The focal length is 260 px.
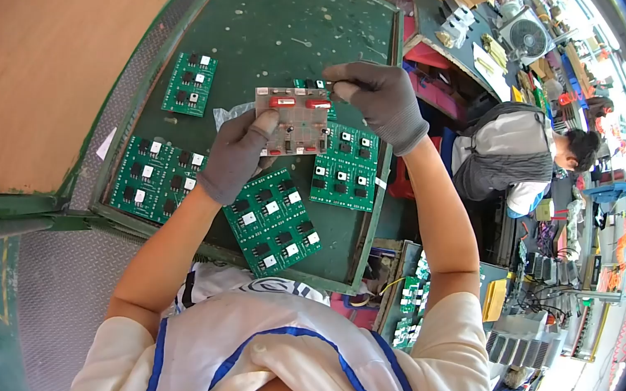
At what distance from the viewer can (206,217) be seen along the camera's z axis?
0.952 feet

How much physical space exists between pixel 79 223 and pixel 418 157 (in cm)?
54.6

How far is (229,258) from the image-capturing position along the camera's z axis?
0.410 m

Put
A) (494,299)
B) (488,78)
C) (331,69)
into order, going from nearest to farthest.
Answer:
(331,69) < (494,299) < (488,78)

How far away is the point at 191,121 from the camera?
42.3 centimetres

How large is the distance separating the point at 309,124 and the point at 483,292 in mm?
1034

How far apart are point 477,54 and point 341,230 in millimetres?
1437

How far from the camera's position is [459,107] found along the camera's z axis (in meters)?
1.375

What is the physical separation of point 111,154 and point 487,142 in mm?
1290

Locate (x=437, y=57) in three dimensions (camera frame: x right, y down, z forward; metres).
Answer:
(0.797, -0.833, 1.286)

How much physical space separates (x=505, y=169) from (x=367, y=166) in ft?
2.571

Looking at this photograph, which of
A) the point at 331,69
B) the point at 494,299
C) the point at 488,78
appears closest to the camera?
the point at 331,69

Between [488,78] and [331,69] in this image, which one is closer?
[331,69]

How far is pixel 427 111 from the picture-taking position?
141.5 centimetres

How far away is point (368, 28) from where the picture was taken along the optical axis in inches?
23.28

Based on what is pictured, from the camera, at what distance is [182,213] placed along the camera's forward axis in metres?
0.270

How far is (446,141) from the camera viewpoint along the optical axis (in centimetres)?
118.4

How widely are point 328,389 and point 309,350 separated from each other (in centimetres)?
5.1

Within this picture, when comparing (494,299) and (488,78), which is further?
(488,78)

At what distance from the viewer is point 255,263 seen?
41.2cm

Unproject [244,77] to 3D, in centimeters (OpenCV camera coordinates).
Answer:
(-13.2, -24.1, 47.1)

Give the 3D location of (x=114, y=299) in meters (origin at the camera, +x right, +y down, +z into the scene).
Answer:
(-0.250, 0.137, 0.237)
